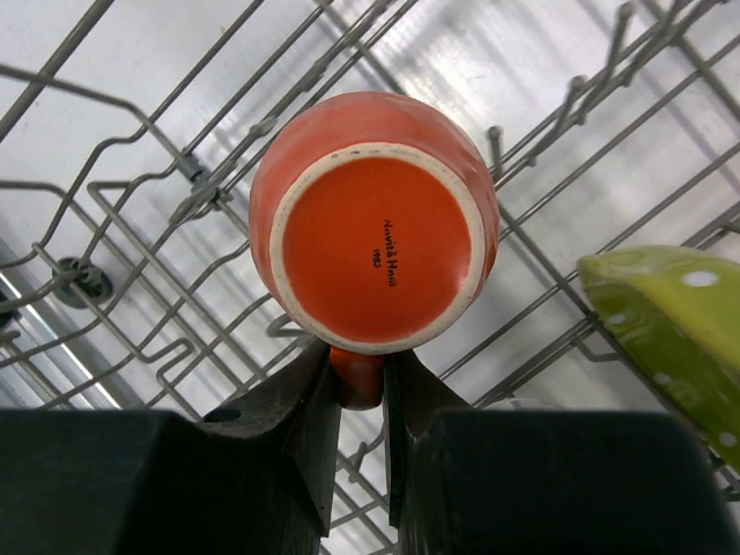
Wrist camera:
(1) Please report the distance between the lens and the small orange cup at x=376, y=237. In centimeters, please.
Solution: 7.9cm, roughly.
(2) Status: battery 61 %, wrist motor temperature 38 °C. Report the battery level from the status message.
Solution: The battery level is 61 %.
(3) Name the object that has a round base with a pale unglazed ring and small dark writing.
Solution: It is an orange ceramic cup or mug.
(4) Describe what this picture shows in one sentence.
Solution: A dark gripper holds an upside-down orange cup over a grey wire dish rack, with a yellow-green object at the right.
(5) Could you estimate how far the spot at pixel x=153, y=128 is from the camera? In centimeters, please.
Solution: It's about 24.3cm away.
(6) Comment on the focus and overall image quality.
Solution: Slightly soft and grainy, but clear enough.
